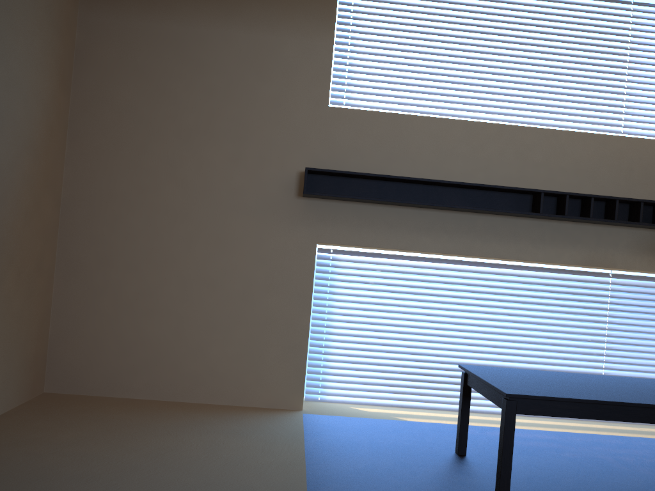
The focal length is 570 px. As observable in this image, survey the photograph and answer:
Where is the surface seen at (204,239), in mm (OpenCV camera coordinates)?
(-1011, -173, 4654)

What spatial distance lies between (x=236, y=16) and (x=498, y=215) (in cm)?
274

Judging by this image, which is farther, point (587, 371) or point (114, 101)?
point (587, 371)

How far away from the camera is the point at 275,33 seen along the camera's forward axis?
4.69 meters

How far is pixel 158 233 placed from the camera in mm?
4631

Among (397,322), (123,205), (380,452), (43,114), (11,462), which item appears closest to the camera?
(11,462)

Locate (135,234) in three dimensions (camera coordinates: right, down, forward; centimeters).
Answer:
(-157, -21, 462)

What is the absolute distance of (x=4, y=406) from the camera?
3.94m

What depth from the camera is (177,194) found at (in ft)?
15.2

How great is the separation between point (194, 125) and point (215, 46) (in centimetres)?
67

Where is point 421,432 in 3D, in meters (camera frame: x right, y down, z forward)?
(0.72, 1.32, 4.34)

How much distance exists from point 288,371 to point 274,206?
1369 mm

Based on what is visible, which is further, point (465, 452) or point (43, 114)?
point (43, 114)

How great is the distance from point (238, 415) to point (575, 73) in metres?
4.24

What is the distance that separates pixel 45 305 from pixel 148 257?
86 centimetres

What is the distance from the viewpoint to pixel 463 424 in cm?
387

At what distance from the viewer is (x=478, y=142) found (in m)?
4.79

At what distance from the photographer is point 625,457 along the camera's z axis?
4142 millimetres

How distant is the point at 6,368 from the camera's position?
3.92 meters

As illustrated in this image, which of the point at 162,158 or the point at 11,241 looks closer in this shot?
the point at 11,241

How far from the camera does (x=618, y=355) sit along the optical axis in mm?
5212

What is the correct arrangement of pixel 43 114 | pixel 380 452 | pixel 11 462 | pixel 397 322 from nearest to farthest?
pixel 11 462
pixel 380 452
pixel 43 114
pixel 397 322

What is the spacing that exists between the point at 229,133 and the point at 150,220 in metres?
0.96
